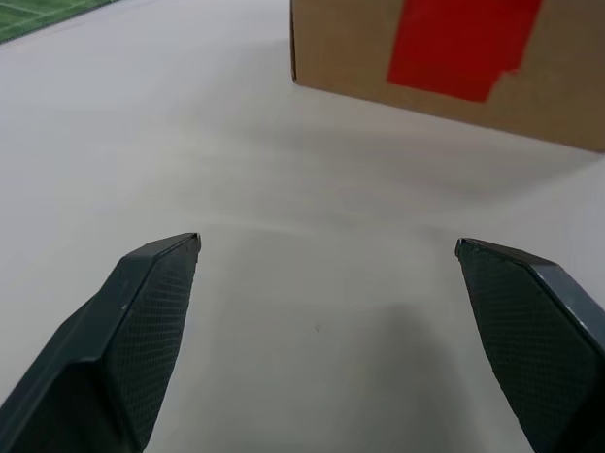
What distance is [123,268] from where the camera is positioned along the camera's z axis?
2.76 inches

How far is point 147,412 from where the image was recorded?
6.7 centimetres

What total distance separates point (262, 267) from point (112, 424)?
2.36 inches

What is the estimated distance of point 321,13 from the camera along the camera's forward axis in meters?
0.17

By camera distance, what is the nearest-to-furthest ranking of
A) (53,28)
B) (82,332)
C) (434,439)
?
(82,332)
(434,439)
(53,28)

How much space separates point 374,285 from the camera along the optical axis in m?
0.11

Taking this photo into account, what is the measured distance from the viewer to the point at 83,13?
0.911ft

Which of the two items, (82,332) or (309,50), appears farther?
(309,50)

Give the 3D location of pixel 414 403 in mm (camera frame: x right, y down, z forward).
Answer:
(26, 41, 87)

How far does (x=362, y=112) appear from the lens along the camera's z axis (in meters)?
0.18

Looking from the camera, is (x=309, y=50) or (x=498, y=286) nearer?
(x=498, y=286)

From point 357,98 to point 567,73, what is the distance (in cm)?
8.8

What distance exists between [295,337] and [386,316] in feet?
0.08

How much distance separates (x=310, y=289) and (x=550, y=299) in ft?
0.20

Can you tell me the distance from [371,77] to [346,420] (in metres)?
0.15

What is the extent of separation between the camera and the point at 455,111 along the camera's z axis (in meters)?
0.18

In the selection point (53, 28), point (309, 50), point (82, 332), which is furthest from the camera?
point (53, 28)

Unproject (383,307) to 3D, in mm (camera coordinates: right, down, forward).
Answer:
(22, 22, 105)

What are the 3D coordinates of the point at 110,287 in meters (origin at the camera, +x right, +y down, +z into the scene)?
(-0.033, 0.011, 0.066)

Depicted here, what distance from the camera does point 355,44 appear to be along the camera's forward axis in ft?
0.56

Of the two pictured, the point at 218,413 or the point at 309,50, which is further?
the point at 309,50

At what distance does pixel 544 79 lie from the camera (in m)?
0.15

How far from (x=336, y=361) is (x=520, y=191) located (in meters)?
0.10
